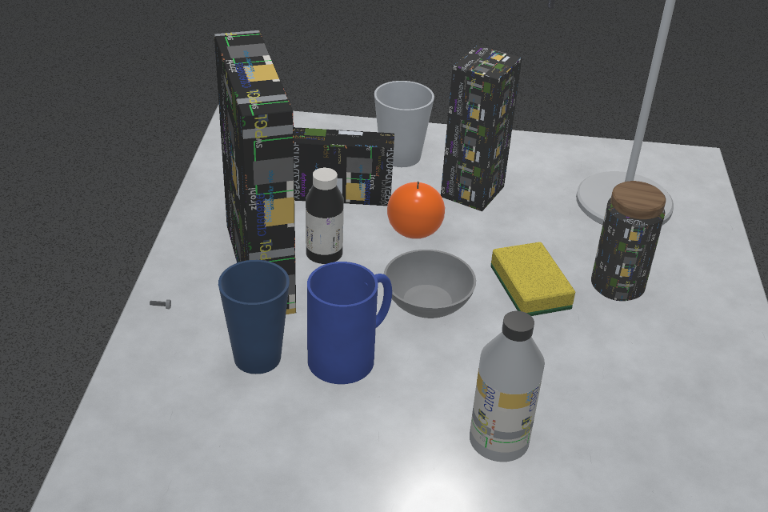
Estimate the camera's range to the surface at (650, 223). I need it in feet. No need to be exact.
Around 4 feet.
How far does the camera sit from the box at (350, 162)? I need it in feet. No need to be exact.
Around 4 feet.
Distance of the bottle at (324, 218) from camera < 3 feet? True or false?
False.
